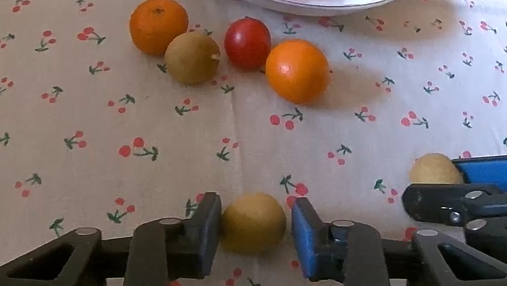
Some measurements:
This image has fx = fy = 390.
Input: With equal real widths, which would appear narrower in the image: the tan longan at pixel [253, 223] or the tomato at pixel [247, 43]?
Output: The tomato.
Input: After applying np.flipud to the image, which would appear lower, the tan longan at pixel [253, 223] or the brown longan at pixel [192, 57]?
Output: The brown longan.
Input: To keep a napkin apart from the cherry-print cloth at pixel [29, 104], which side of the photo, left or right, should it be placed on?
Output: Right.
